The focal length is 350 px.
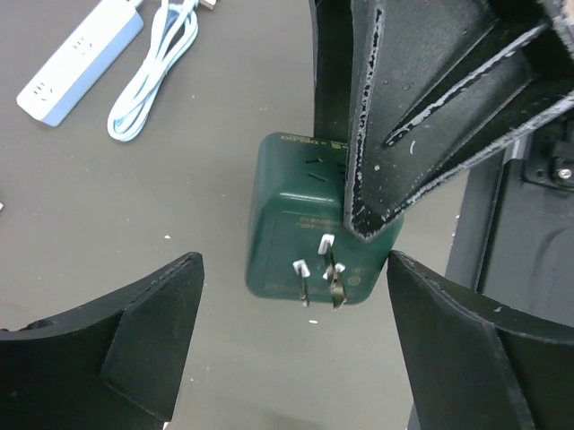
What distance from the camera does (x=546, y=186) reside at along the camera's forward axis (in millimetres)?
365

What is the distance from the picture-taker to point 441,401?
0.307 ft

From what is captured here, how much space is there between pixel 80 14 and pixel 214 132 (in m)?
0.245

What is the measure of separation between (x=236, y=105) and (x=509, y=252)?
0.340 metres

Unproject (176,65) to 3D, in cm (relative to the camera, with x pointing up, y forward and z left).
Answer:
(18.2, 42.2, 14.0)

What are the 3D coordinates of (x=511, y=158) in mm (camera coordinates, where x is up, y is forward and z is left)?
(62, 376, -238)

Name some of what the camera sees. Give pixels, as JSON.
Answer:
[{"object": "coiled cable", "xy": [148, 72]}]

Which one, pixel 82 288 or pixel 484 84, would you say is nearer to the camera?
pixel 484 84

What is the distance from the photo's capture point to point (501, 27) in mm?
93

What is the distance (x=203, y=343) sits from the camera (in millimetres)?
375

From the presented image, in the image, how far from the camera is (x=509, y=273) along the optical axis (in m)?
0.359

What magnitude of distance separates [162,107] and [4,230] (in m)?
0.237

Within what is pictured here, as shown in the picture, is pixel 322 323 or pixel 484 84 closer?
pixel 484 84

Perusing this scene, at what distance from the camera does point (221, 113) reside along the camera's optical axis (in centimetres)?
40.9

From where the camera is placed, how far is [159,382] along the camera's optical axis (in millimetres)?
103

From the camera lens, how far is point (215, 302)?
0.380 metres

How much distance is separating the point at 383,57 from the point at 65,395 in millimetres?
108

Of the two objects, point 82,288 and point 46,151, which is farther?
point 46,151
